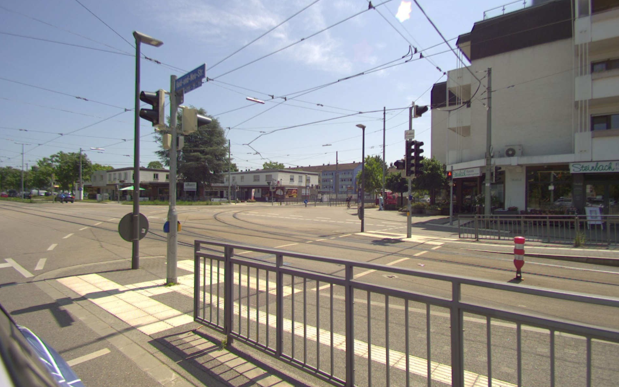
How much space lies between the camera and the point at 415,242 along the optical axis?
1075cm

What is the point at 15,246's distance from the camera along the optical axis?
851 cm

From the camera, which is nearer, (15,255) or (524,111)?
(15,255)

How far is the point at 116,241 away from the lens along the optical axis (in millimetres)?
9834

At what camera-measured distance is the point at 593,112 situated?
56.6 ft

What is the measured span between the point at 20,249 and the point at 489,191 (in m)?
23.1

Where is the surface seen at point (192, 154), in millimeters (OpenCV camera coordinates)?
(-22157, -7134, 60967)

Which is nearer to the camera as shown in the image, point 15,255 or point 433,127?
point 15,255

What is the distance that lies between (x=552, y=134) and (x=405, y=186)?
57.7 feet

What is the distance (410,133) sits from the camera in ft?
41.2

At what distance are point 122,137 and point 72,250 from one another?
1726cm

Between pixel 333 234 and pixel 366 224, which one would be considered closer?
pixel 333 234

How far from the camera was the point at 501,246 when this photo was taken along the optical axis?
9.81 m

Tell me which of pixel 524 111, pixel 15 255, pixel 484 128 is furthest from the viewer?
pixel 484 128

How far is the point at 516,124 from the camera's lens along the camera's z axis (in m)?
19.3

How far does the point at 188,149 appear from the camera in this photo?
60.9 meters

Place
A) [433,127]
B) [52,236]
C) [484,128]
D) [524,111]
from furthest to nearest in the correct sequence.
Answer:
[433,127], [484,128], [524,111], [52,236]

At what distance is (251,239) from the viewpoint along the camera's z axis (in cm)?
1092

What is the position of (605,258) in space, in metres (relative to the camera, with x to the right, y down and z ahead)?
(7.17, 1.54, 7.96)

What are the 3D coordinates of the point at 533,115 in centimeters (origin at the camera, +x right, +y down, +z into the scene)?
(1285, -438, 1879)

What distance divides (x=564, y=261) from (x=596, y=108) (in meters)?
14.0

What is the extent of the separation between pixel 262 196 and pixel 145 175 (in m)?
25.7

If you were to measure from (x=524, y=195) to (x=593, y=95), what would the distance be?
5811 millimetres
